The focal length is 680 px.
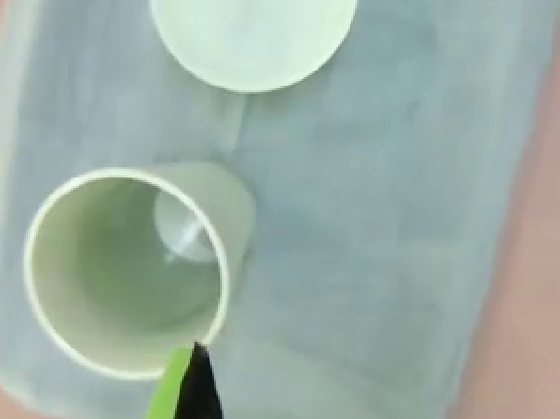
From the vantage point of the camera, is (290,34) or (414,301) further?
(414,301)

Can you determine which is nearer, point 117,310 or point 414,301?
point 117,310

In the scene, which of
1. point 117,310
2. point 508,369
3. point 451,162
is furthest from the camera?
point 508,369

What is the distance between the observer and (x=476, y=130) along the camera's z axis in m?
0.390

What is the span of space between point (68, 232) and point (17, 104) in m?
0.145

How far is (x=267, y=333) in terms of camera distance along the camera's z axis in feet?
1.432

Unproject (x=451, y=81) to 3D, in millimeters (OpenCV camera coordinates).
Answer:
(102, -75, 394)

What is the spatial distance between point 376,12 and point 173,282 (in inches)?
8.08

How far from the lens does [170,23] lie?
364 mm

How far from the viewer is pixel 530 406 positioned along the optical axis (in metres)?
0.440

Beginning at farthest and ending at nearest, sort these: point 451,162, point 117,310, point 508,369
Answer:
point 508,369 → point 451,162 → point 117,310

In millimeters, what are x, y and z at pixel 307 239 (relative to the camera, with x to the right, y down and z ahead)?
(17, 19, 425)

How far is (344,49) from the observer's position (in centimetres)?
40.2

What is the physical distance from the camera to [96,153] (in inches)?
16.72

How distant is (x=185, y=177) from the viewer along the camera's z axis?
301 mm

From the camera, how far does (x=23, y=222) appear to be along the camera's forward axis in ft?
1.397

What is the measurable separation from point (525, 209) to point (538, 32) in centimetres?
11.3

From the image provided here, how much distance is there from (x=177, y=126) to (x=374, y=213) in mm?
133

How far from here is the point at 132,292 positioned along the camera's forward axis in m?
0.363

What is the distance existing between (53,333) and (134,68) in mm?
196

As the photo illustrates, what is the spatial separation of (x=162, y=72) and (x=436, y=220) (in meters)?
0.191

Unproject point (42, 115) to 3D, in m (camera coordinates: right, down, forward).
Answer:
(-0.151, -0.056, 0.413)

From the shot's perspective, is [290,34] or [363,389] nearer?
[290,34]
